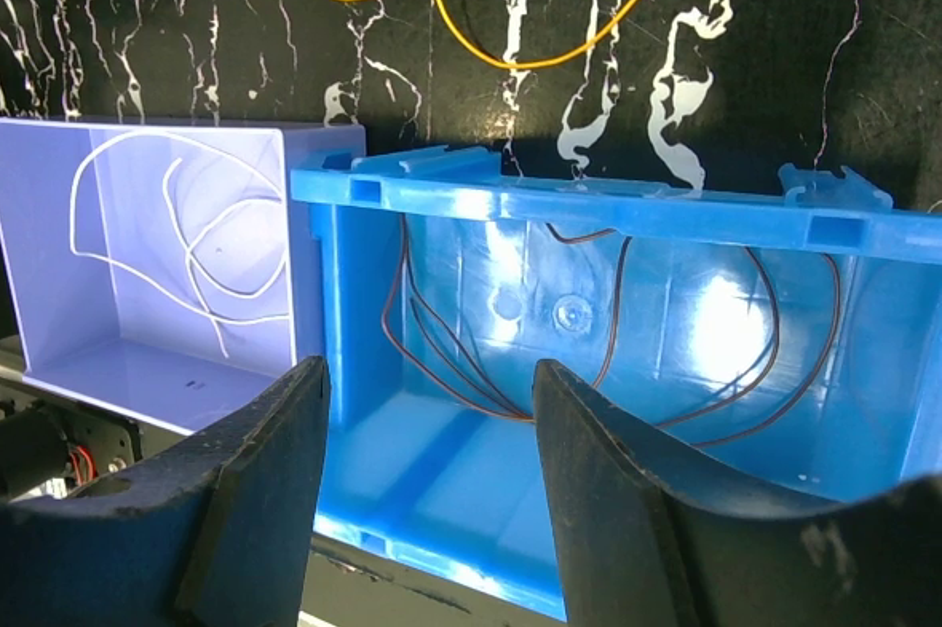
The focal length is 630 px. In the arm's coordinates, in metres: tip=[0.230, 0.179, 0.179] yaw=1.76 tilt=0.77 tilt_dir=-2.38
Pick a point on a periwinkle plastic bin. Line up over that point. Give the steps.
Periwinkle plastic bin: at (163, 262)
Going straight down, the gripper lands at: (597, 254)
Offset right in the image ≈ -0.286 m
Offset up in the image ≈ -0.027 m
Image right, in the arm's axes = (cos(yaw), sin(yaw)) = (cos(1.76), sin(1.76)) = (-0.188, 0.982)
Image up, in the arm's axes = (-sin(yaw), cos(yaw)) = (-0.982, -0.188)
Move = offset right × image right + offset up × image up = -0.286 × (-0.188, 0.982) + (-0.027) × (-0.982, -0.188) = (0.080, -0.276) m
New position = tip + move = (0.230, 0.179) + (0.080, -0.276) = (0.310, -0.097) m
Length of the move = √(0.080² + (-0.276)²) = 0.287 m
Lined up before the move (within 0.02 m)? 0.287 ≥ 0.02, so no
